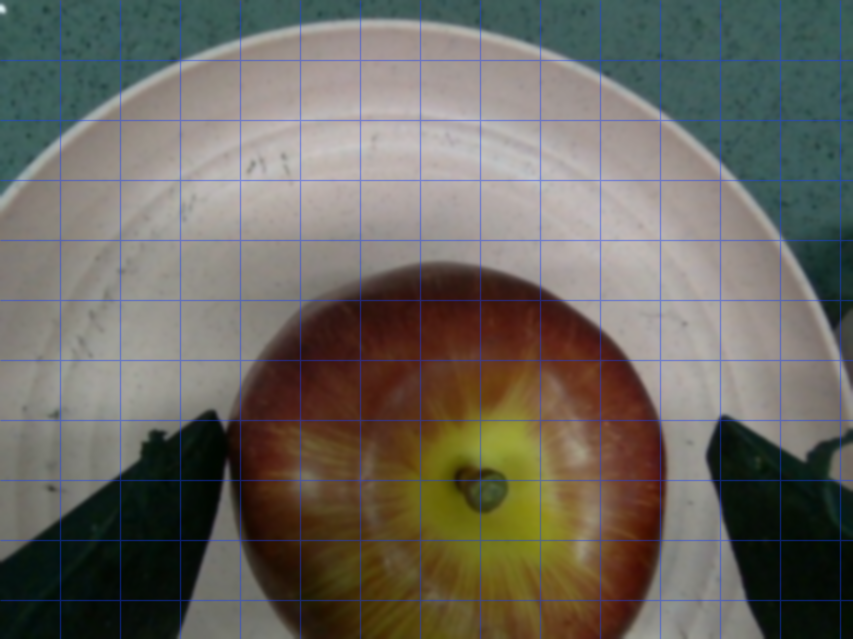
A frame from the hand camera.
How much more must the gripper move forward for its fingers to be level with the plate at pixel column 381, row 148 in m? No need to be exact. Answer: 0.09
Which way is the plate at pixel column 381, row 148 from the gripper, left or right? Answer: left
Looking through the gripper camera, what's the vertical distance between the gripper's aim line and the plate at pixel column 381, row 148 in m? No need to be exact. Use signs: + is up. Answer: +0.03
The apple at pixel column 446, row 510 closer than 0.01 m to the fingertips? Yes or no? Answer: No
